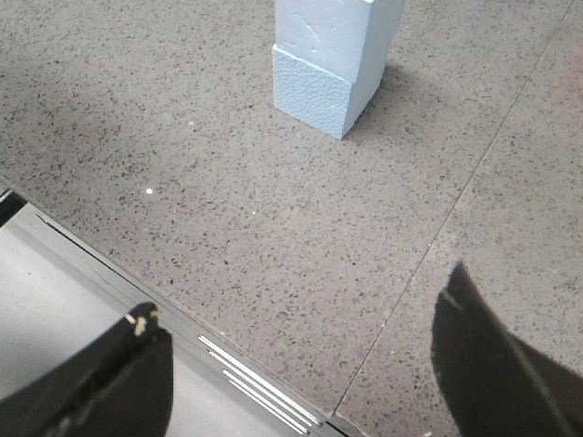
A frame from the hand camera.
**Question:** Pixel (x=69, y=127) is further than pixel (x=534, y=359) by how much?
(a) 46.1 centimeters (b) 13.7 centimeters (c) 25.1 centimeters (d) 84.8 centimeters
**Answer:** c

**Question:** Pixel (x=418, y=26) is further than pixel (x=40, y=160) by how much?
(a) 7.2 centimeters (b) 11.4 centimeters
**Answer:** a

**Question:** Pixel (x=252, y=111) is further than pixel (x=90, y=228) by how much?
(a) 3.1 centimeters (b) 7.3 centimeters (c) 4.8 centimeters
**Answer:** c

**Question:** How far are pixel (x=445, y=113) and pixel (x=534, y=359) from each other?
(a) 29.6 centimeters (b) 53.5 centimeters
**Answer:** a

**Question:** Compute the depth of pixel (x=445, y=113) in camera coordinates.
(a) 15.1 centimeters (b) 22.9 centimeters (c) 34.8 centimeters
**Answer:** c

